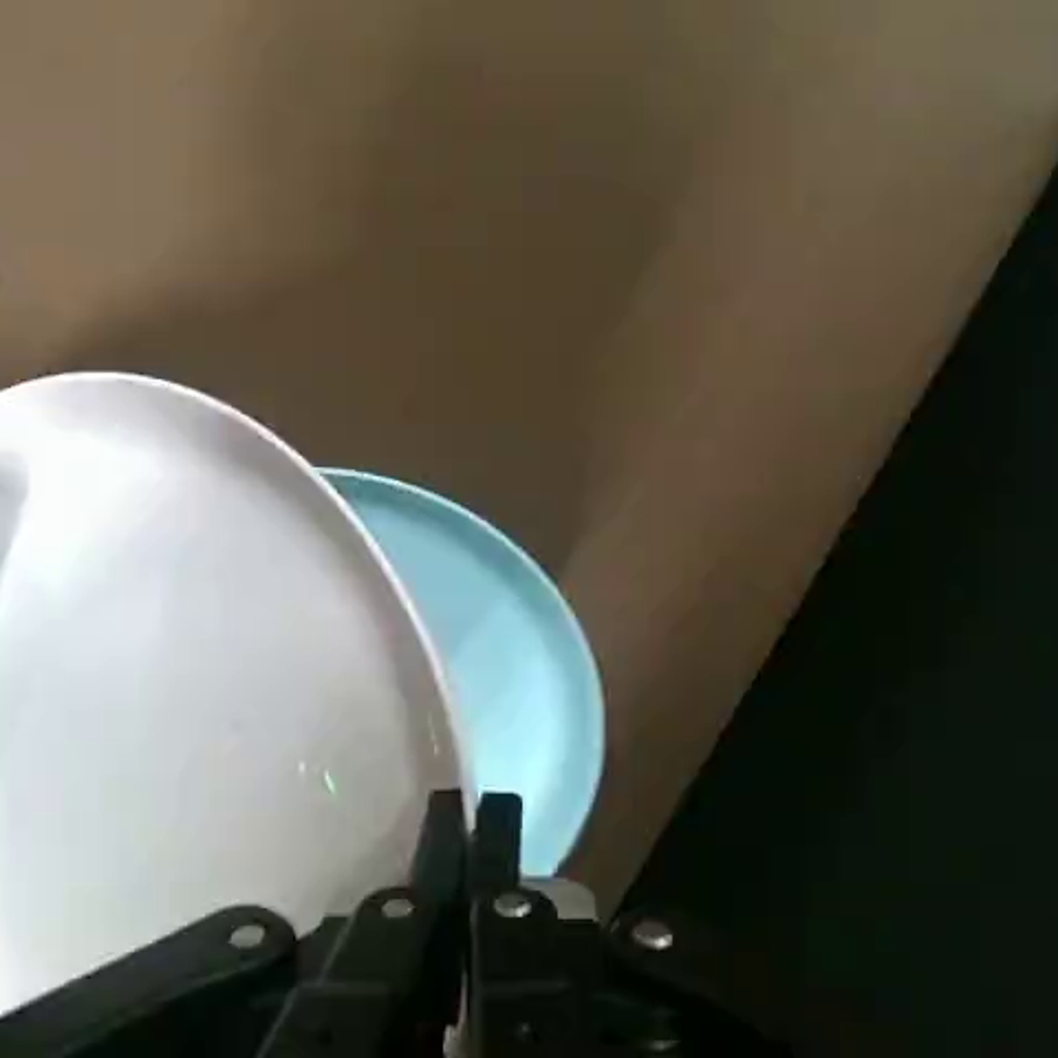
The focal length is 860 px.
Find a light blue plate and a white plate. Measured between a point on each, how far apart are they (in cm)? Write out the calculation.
Light blue plate: at (510, 640), depth ≈ 28.6 cm
White plate: at (162, 710), depth ≈ 18.8 cm
Difference in the image plane ≈ 7.5 cm
Depth difference = 28.6 - 18.8 = 9.8 cm
Straight-line distance = √(difference in the image plane² + depth difference²) = √(7.5² + 9.8²) = 12.3 cm
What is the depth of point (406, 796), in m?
0.17
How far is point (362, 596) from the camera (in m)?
0.17
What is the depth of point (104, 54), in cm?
20.8
